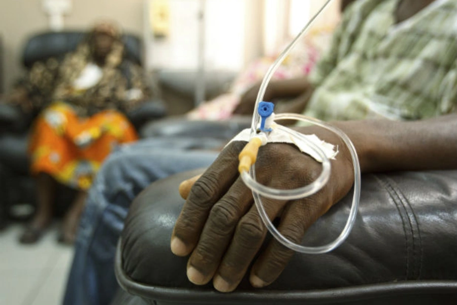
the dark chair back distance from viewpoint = 2.57 m
